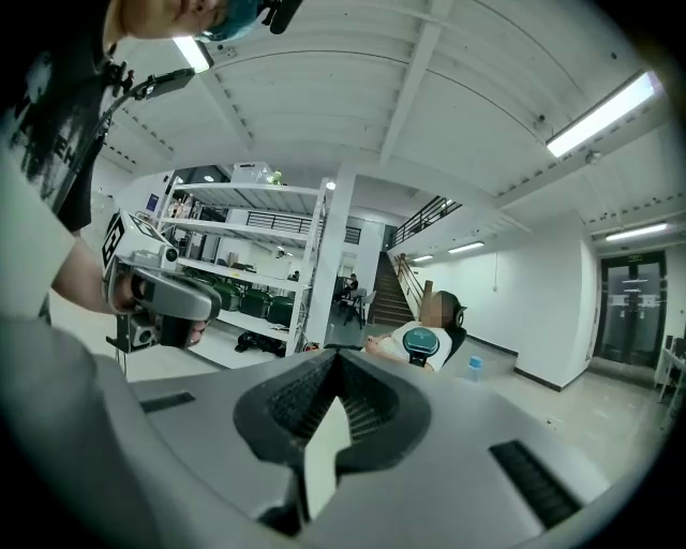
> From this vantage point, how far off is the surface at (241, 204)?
184.4 centimetres
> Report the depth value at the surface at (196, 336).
15.0 centimetres
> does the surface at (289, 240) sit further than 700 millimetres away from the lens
yes
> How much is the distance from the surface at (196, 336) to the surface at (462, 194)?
296.7 centimetres
